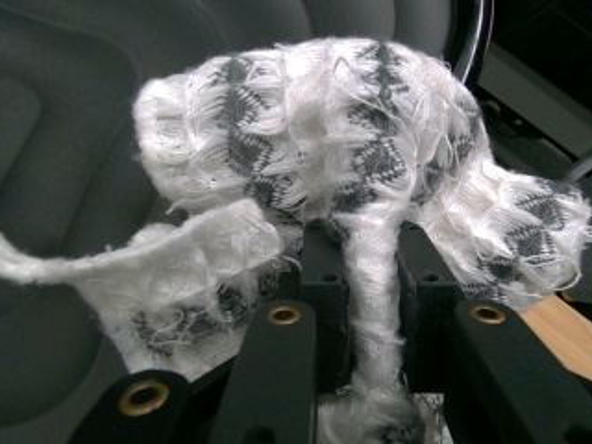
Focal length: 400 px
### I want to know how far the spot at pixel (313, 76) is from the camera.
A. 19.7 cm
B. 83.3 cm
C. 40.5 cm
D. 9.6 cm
D.

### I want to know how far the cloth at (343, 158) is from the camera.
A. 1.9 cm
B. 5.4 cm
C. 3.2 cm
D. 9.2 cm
D.

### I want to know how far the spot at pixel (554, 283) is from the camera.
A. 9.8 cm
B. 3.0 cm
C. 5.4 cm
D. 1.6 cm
A.

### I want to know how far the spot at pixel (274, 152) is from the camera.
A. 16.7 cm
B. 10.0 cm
B.

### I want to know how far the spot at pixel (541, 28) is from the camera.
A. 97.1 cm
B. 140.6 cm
B.

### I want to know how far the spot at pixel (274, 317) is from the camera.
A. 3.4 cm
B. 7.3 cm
B.

